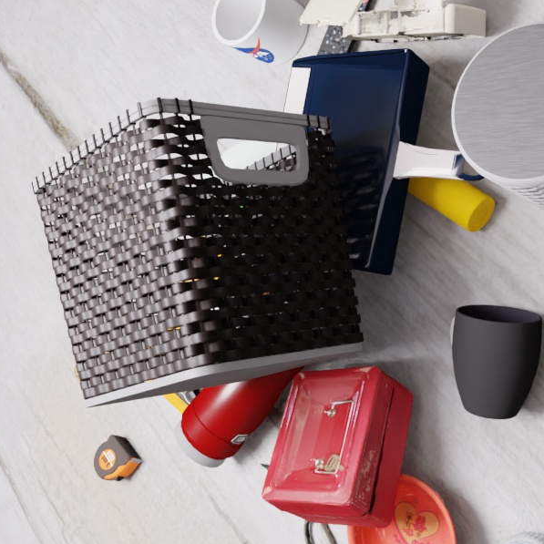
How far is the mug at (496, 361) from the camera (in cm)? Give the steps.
Edge pixels: (496, 305), (496, 419)
Actual span across the line of sight ≈ 11.5 cm
Span in the image = 419 − 305 = 114 px
Focal length ≈ 840 px
Distance from the camera = focal length × actual span ÷ span in the image = 840 × 11.5 ÷ 114 = 84.7 cm
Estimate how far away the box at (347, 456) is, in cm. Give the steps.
Edge pixels: (342, 368), (342, 525)
Actual span across the line of sight ≈ 16.9 cm
Span in the image = 525 − 368 = 157 px
Distance from the camera = focal length × actual span ÷ span in the image = 840 × 16.9 ÷ 157 = 90.4 cm
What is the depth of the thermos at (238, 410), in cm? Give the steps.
Edge pixels: (299, 366), (213, 467)
Actual span across the line of sight ≈ 16.4 cm
Span in the image = √((299 − 213)² + (467 − 366)²) = 133 px
Distance from the camera = focal length × actual span ÷ span in the image = 840 × 16.4 ÷ 133 = 103.6 cm
